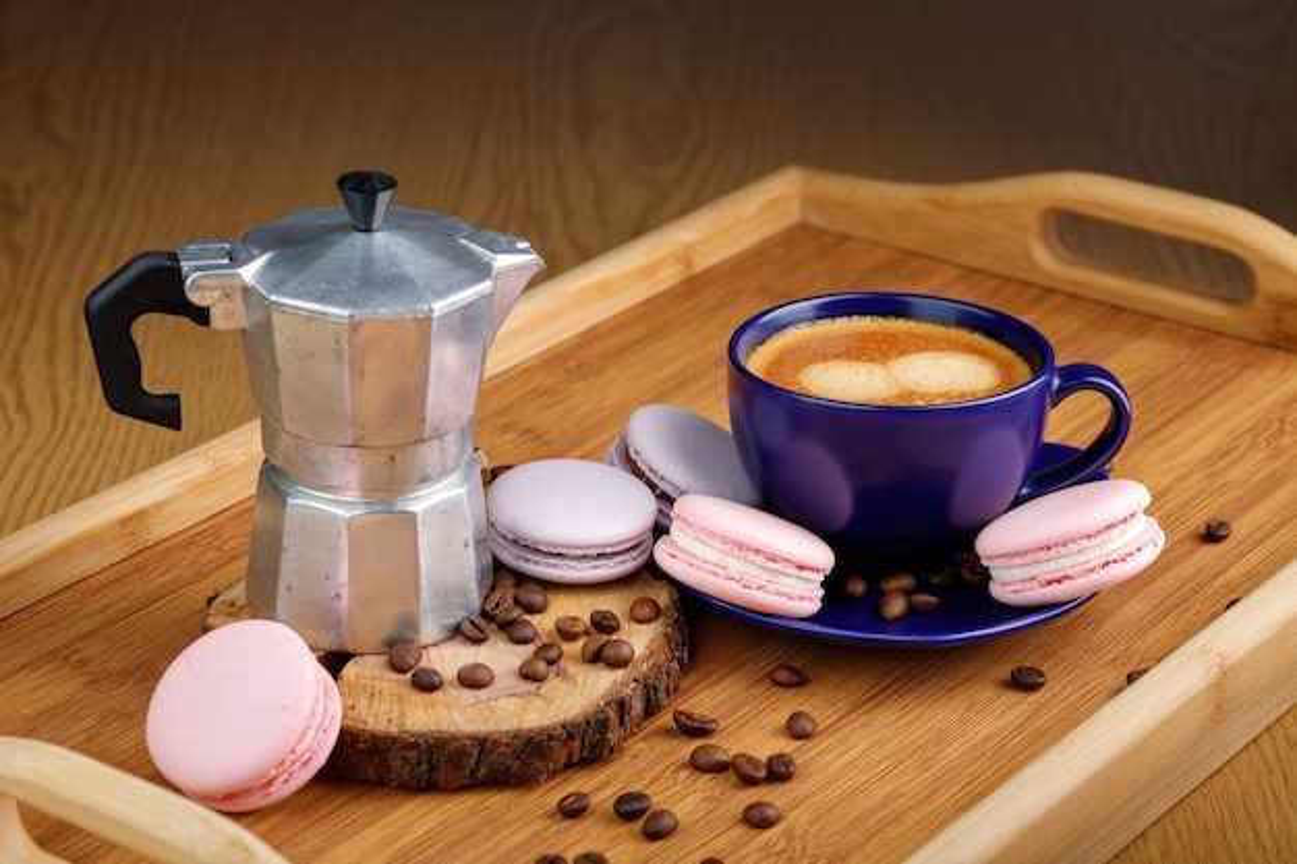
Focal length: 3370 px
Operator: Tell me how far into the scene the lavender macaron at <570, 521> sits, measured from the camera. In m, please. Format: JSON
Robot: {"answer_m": 0.944}
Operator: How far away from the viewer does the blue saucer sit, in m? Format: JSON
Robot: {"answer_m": 0.931}
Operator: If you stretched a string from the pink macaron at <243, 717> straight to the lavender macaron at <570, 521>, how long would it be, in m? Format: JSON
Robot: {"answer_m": 0.120}
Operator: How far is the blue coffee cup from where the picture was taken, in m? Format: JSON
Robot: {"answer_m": 0.926}
